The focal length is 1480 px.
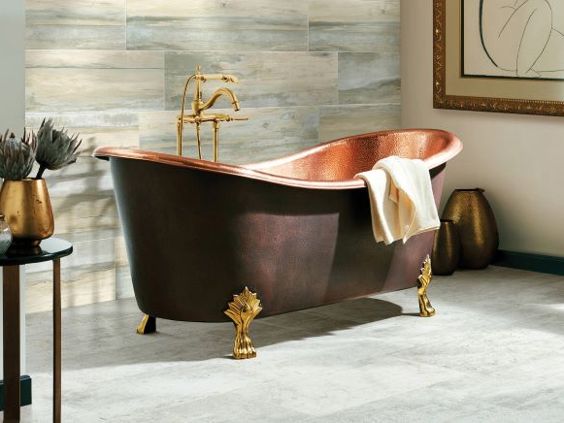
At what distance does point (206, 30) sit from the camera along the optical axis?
7242 mm

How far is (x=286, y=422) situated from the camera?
441 cm

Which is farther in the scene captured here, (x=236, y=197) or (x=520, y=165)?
(x=520, y=165)

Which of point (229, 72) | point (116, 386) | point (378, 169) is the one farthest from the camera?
point (229, 72)

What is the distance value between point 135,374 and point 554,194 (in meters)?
3.30

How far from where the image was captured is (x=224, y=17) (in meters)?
7.33

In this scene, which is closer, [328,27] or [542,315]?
[542,315]

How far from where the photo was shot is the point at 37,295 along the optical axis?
6552mm

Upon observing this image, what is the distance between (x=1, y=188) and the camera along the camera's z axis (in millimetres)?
3848

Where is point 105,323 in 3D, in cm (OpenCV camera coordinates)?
(-75, 48, 628)

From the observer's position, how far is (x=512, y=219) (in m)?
8.06

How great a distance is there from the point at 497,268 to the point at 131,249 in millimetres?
2981

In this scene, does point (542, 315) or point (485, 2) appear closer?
point (542, 315)

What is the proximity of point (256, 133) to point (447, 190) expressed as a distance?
1.49 m

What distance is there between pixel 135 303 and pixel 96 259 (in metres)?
0.27

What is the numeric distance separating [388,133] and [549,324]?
1.32 metres

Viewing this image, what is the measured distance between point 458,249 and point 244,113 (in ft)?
4.41

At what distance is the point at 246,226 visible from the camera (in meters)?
5.38

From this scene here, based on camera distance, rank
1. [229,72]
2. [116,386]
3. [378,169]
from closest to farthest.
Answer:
[116,386]
[378,169]
[229,72]

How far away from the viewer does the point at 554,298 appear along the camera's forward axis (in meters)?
6.92

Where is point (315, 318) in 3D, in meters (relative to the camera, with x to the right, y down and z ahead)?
(0.15, 0.46, 6.37)

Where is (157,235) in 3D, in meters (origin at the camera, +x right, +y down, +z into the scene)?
(-0.45, 0.09, 5.40)

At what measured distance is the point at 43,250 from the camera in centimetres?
372
